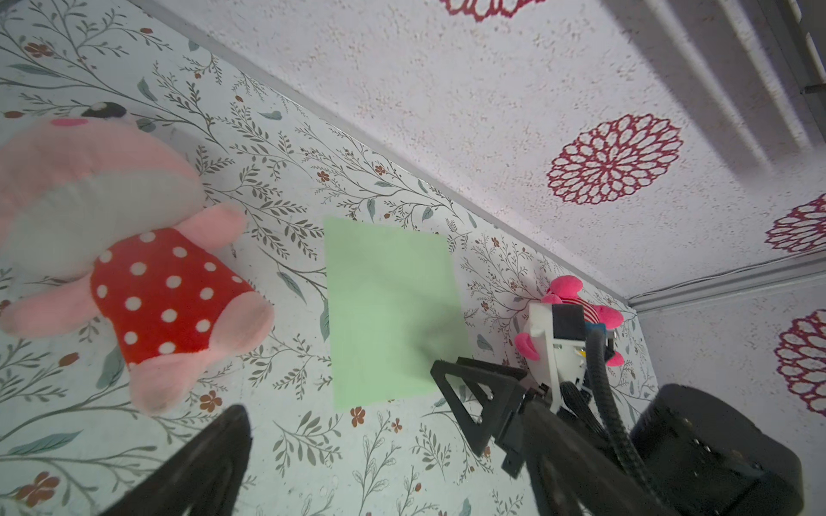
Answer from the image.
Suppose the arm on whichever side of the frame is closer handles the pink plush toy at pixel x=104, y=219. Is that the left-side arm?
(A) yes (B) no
(A)
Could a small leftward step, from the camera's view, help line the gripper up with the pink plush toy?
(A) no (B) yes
(B)
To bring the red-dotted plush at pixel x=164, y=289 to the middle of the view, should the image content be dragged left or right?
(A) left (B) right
(B)
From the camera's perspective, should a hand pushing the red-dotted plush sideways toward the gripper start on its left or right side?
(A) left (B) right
(A)
